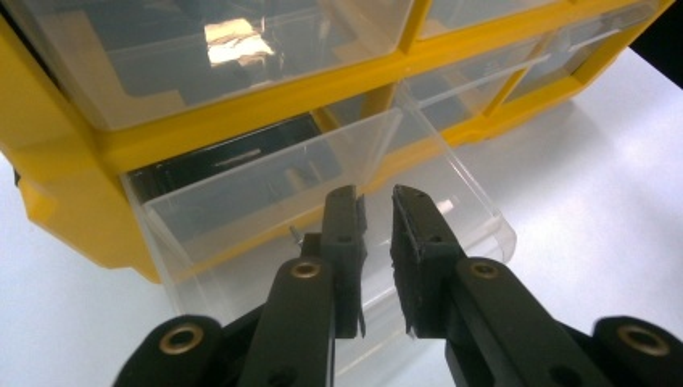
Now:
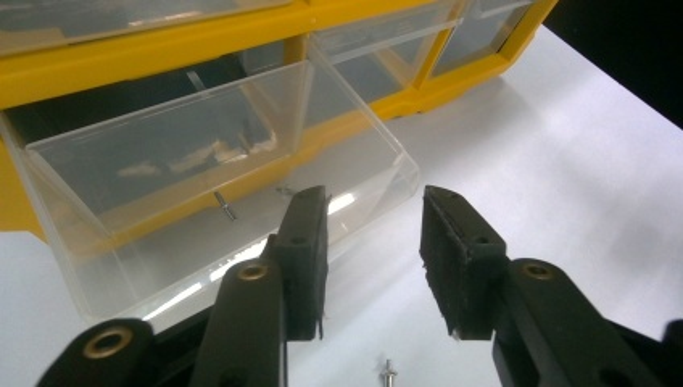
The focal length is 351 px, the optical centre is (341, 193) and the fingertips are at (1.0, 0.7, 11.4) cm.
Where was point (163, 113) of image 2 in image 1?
[259, 165]
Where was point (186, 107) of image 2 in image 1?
[276, 159]
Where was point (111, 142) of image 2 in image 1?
[211, 193]
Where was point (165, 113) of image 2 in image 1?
[257, 166]
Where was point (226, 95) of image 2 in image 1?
[313, 145]
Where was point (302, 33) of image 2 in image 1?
[394, 80]
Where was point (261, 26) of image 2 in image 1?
[360, 79]
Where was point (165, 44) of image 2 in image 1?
[274, 103]
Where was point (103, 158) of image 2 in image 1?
[202, 208]
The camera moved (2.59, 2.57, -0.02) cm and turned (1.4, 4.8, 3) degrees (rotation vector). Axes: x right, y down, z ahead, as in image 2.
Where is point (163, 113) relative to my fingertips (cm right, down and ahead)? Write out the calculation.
Match in image 1: (259, 165)
Lens distortion: small
Corrected for the turn = (259, 165) rotated by (-1.4, -4.8, -3) degrees = (226, 178)
Shift in y = 178 - 113 = 65 px
Pixels from centre = 178 - 193 = -15 px
Depth = (focal length * move down - pixels from centre * move ahead) / shift = (351 * 2.57 - (-15) * (-0.02)) / 65 = (902.07 - 0.3) / 65 = 901.77 / 65 = 13.9 cm
Right of the camera = (x - centre x) * depth / focal length = (163 - 341) * 13.9 / 351 = -7.0 cm
Down from the camera = (y - centre y) * depth / focal length = (113 - 193) * 13.9 / 351 = -3.2 cm
Offset = (right, down, depth) - fingertips = (-7.0, -3.2, 13.9) - (1.0, 0.7, 11.4) = (-8.0, -3.9, 2.5) cm
Between the fingers? no
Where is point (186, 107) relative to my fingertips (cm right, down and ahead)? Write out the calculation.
Match in image 1: (276, 159)
Lens distortion: small
Corrected for the turn = (276, 159) rotated by (-1.4, -4.8, -3) degrees = (244, 171)
Shift in y = 171 - 107 = 64 px
Pixels from centre = 171 - 193 = -22 px
Depth = (focal length * move down - pixels from centre * move ahead) / shift = (351 * 2.57 - (-22) * (-0.02)) / 64 = (902.07 - 0.44) / 64 = 901.63 / 64 = 14.1 cm
Right of the camera = (x - centre x) * depth / focal length = (186 - 341) * 14.1 / 351 = -6.2 cm
Down from the camera = (y - centre y) * depth / focal length = (107 - 193) * 14.1 / 351 = -3.5 cm
Offset = (right, down, depth) - fingertips = (-6.2, -3.5, 14.1) - (1.0, 0.7, 11.4) = (-7.2, -4.2, 2.7) cm
Between the fingers? no
